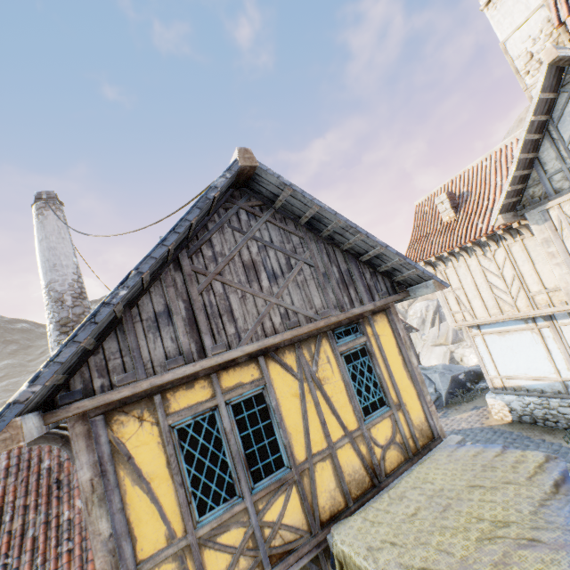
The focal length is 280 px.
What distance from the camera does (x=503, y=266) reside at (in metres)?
9.68

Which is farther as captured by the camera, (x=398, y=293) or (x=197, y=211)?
(x=398, y=293)

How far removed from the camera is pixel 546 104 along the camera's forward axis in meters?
6.85

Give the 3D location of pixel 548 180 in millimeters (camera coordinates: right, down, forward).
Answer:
(6836, -2718, 7402)

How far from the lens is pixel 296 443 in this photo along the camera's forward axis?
4.50m

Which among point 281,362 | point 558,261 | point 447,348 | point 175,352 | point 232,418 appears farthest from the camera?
point 447,348

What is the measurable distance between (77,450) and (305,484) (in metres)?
3.17

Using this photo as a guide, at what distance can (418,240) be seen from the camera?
42.2ft

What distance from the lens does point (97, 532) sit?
129 inches

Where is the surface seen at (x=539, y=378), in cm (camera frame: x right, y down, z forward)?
(894, 327, 1002)

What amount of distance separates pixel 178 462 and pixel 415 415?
174 inches

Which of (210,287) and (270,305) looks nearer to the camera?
(210,287)

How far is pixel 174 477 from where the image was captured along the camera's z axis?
3.70 metres

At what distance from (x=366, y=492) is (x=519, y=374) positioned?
9.40 meters

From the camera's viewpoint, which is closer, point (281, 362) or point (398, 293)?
point (281, 362)

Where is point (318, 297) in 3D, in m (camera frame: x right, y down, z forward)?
(0.60, 0.22, 5.16)

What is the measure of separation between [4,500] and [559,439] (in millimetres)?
15024

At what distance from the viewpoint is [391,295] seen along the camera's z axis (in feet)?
19.5

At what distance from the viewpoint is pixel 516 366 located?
10.6 meters

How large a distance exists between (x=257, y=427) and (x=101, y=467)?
2.00 meters

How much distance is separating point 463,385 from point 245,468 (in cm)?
1501

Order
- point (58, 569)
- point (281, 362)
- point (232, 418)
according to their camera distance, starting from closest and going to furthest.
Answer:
point (232, 418), point (281, 362), point (58, 569)

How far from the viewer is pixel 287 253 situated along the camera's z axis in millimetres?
5102
